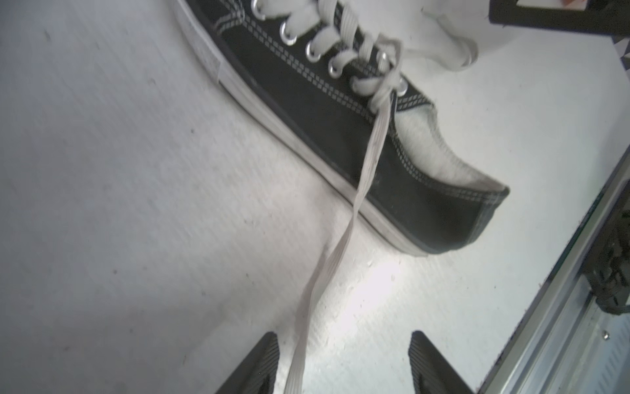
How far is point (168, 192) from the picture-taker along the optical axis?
0.129m

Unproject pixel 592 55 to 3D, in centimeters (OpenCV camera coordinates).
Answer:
(37.3, -20.6, 31.4)

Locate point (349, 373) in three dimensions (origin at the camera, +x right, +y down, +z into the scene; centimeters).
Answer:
(1.3, 10.9, 15.5)

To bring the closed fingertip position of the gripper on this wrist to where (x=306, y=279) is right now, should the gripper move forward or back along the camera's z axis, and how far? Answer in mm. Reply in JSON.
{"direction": "forward", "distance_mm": 55}

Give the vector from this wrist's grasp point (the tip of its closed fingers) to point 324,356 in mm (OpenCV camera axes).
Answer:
(-4, 44, 54)

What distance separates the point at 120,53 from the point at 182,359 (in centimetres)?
16.8

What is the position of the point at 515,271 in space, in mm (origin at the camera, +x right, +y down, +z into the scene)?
(185, 58, 219)

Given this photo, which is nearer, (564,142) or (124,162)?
(124,162)

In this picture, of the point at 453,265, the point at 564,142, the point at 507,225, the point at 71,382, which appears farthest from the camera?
the point at 564,142

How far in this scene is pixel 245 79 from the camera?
0.123 metres

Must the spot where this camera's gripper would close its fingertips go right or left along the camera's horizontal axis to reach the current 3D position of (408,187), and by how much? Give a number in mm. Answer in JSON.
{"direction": "right", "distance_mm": 51}

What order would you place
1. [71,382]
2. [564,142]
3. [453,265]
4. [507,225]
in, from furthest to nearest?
[564,142], [507,225], [453,265], [71,382]

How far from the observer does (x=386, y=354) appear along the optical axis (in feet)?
0.542

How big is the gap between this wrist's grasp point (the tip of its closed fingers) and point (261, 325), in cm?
6.4

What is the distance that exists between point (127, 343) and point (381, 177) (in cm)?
16.7

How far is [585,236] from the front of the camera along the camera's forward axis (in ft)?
0.849

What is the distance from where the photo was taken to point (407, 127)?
0.140 metres

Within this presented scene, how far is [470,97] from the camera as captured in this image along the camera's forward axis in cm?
22.1

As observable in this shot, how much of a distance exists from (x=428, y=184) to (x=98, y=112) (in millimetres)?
197

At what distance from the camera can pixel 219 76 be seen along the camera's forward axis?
12.9cm

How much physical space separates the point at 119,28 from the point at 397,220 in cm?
19.7

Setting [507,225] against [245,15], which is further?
[507,225]

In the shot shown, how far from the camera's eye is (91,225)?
4.57 inches

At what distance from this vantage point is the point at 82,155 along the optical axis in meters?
0.118

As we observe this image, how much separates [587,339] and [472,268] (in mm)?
168

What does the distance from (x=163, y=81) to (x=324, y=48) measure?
0.326 feet

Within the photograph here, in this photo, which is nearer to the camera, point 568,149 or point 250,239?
point 250,239
